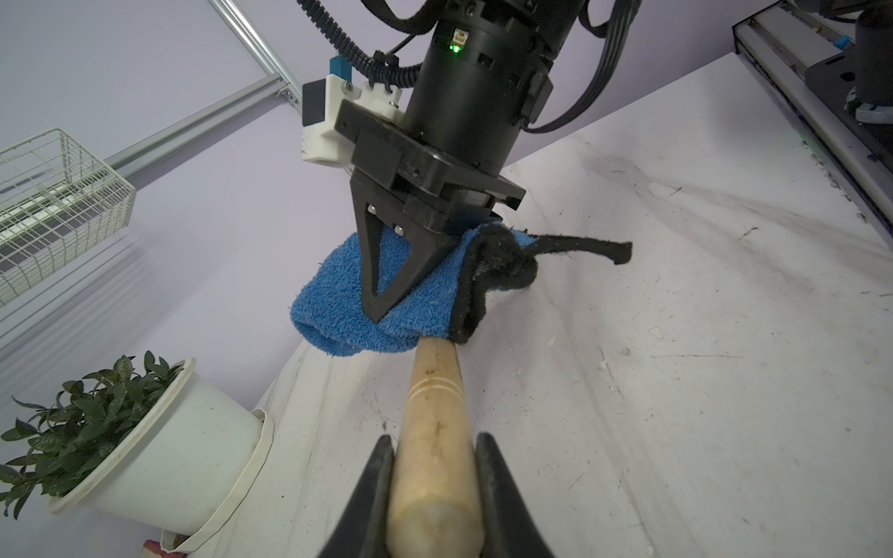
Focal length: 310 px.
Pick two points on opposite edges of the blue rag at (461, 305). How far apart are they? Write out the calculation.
Actual size ≈ 4.6 cm
Endpoints: (457, 245), (465, 342)
Size in pixels = √((465 − 457)² + (342 − 245)²) = 97 px
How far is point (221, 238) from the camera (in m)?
0.581
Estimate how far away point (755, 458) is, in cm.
14.6
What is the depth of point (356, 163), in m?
0.139
